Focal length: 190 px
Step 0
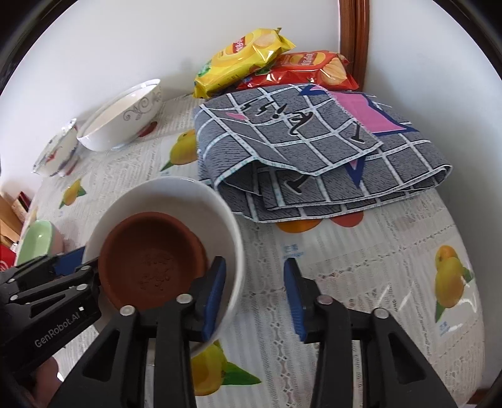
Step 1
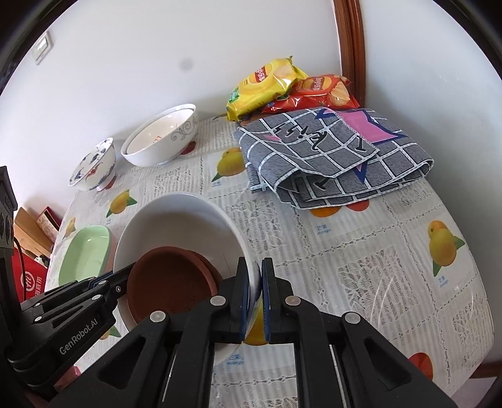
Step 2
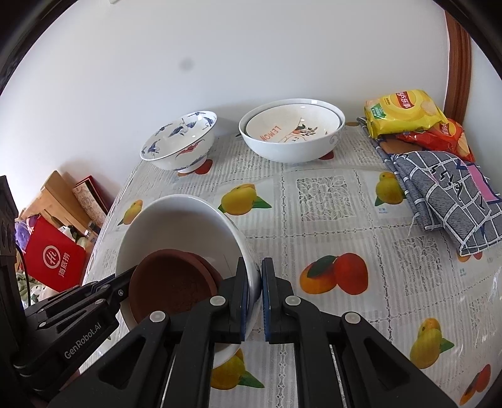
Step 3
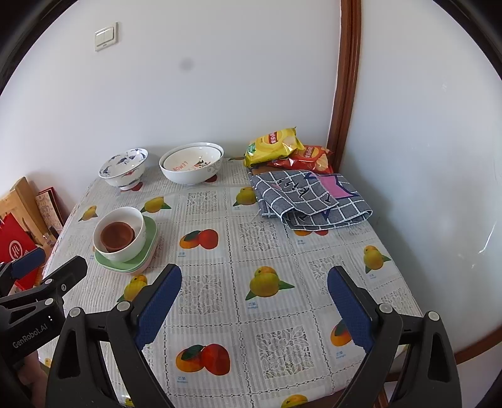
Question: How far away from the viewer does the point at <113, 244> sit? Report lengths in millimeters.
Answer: That's 297 mm.

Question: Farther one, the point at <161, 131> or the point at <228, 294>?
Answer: The point at <161, 131> is farther.

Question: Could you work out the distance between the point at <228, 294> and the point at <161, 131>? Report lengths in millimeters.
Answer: Around 562 mm.

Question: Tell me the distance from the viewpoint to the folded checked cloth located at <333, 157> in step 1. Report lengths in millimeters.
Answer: Close to 240 mm.

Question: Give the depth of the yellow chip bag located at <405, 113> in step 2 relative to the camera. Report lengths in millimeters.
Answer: Close to 253 mm.

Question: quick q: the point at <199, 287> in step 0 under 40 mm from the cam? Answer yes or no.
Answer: No.

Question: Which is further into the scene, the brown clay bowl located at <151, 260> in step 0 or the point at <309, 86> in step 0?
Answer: The point at <309, 86> in step 0 lies farther out.

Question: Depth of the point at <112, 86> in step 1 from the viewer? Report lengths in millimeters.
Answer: The depth is 326 mm.

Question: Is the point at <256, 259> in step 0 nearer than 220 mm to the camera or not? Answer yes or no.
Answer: Yes.

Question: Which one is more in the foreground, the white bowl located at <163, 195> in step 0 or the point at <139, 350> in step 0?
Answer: Closer: the point at <139, 350> in step 0

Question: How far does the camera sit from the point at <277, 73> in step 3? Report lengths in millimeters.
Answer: Roughly 518 mm.

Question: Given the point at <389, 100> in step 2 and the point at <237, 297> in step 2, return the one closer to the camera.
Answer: The point at <237, 297> in step 2 is in front.

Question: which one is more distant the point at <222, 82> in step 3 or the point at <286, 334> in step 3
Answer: The point at <222, 82> in step 3 is the farther one.

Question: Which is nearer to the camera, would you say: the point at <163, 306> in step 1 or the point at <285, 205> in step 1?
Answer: The point at <163, 306> in step 1 is closer.

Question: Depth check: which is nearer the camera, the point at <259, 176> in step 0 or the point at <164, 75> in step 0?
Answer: The point at <259, 176> in step 0, it seems.

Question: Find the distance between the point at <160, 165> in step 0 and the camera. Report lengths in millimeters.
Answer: About 228 mm from the camera.

